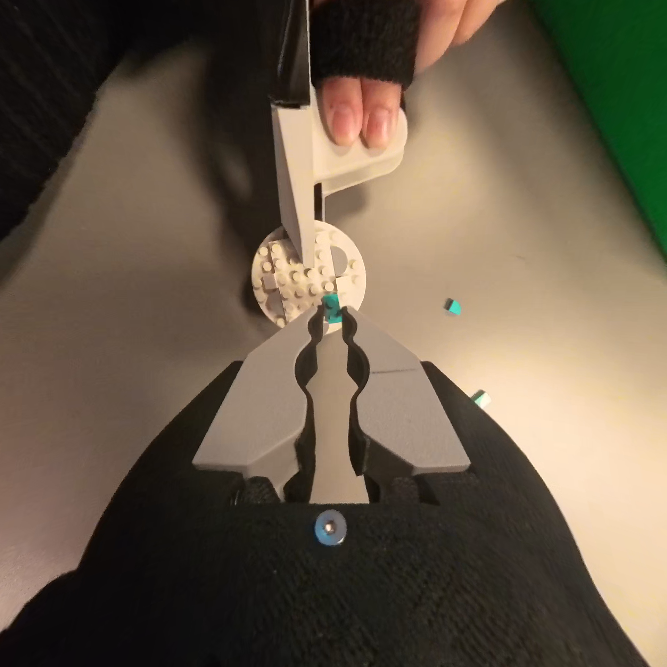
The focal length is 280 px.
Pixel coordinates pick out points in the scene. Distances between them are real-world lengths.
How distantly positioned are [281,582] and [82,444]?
205mm

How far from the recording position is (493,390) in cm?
19.5

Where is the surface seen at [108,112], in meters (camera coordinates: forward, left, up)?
(0.165, 0.132, 0.130)

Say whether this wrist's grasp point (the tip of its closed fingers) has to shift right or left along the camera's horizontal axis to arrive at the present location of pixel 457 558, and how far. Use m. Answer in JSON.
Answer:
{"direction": "right", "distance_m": 0.021}

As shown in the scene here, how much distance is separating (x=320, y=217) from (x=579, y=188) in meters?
0.180

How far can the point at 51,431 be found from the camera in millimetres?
176

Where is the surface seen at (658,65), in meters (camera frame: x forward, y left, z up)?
(0.141, -0.164, 0.136)

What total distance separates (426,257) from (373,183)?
0.058m

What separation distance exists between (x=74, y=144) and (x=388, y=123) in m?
0.184

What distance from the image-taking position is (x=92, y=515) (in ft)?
0.598

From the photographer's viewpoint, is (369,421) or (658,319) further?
(658,319)

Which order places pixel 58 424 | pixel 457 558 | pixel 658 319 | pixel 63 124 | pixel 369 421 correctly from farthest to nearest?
pixel 658 319
pixel 58 424
pixel 63 124
pixel 369 421
pixel 457 558

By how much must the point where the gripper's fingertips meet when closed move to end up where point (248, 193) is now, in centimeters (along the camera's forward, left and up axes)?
(2.1, 5.3, 7.4)

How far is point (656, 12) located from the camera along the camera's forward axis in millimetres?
131

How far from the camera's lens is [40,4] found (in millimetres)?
118

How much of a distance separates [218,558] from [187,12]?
0.262m

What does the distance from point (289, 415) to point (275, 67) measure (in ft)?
0.391

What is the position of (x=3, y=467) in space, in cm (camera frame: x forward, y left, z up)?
(17.6, 20.7, -8.4)

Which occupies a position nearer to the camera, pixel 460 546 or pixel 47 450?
pixel 460 546

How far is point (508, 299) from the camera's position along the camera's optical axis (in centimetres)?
19.1

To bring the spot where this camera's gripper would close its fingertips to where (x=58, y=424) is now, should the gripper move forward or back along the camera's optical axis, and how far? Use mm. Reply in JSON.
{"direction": "forward", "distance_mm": 23}

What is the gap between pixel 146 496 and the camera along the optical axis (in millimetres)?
58

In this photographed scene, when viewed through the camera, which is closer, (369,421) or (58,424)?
(369,421)

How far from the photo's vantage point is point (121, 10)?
14.9 cm

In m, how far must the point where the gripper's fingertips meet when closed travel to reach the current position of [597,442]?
0.219

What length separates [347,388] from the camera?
7.40 inches

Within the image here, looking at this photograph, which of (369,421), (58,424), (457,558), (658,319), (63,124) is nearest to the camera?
(457,558)
